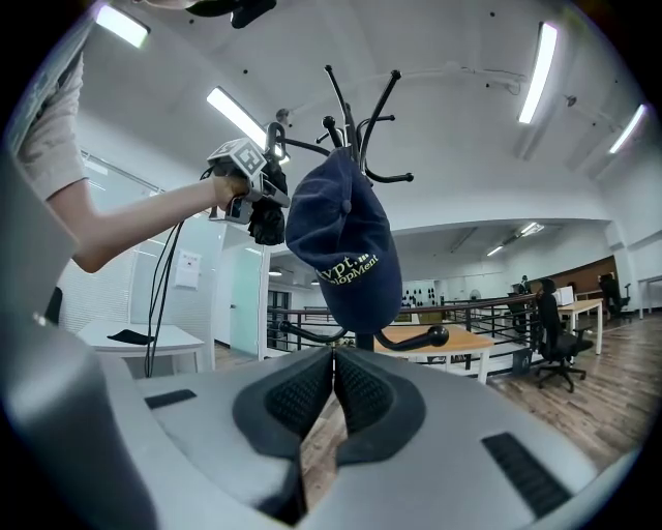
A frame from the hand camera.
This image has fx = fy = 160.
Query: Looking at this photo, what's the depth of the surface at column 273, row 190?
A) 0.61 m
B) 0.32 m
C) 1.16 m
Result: B
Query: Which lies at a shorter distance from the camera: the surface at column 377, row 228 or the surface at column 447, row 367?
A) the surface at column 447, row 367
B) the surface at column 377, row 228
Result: B
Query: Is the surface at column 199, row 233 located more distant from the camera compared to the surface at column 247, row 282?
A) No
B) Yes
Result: A
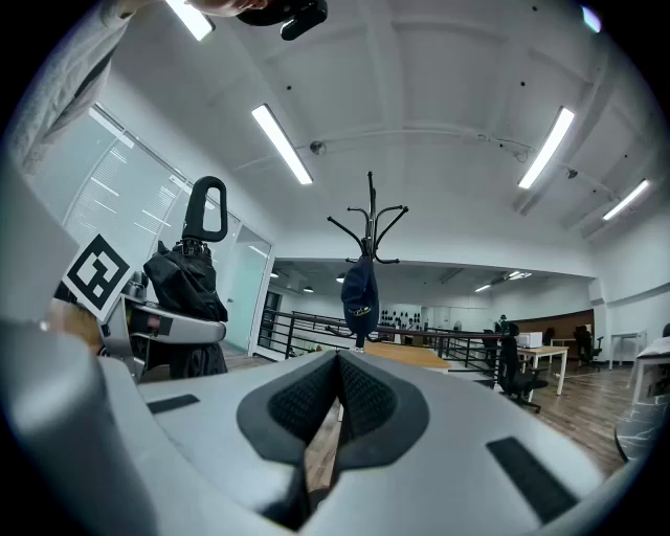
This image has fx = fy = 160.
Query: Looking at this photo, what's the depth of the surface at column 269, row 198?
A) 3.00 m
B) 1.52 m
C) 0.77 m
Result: A
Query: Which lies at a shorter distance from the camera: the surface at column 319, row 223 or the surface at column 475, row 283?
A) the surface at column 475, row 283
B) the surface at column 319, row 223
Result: B
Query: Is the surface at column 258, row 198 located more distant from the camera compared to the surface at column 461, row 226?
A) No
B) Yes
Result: B
